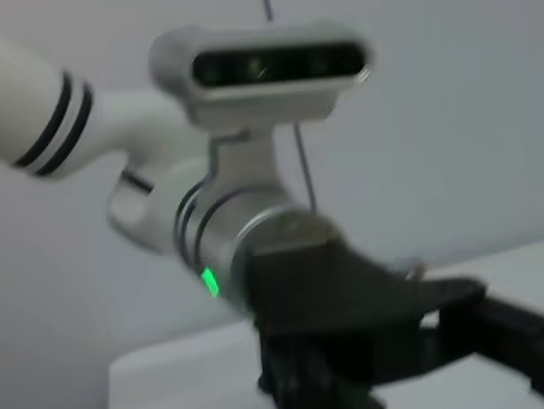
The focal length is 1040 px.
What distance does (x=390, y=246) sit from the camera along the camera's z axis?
922 mm

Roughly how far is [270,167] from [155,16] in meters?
0.377

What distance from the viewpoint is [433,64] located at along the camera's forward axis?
897 mm

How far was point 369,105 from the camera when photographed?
0.896 metres

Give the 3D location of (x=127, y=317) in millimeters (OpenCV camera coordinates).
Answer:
(-119, 94, 888)

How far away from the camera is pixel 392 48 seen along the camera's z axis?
0.889 meters

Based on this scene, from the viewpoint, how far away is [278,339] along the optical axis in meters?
0.405

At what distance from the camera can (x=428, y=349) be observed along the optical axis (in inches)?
16.39

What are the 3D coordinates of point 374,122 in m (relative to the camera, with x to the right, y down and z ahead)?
(0.089, -0.071, 0.899)

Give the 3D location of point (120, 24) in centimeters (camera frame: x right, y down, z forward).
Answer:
(-12.0, -14.4, 85.6)

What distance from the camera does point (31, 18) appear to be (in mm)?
845

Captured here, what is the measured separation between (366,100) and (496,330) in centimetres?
50.0

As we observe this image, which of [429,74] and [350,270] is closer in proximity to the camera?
[350,270]

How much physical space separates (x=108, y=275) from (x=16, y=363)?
0.330 ft

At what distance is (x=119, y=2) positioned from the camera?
0.853 metres

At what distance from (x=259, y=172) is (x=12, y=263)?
1.341ft

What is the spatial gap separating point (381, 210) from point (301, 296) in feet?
1.645

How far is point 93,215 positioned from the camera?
872 mm

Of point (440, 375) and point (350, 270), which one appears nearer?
point (350, 270)

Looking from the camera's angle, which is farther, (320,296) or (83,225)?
(83,225)

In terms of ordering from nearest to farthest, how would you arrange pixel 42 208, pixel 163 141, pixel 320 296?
pixel 320 296
pixel 163 141
pixel 42 208

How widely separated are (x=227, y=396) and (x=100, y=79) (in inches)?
11.40

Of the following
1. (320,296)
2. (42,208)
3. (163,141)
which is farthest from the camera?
(42,208)
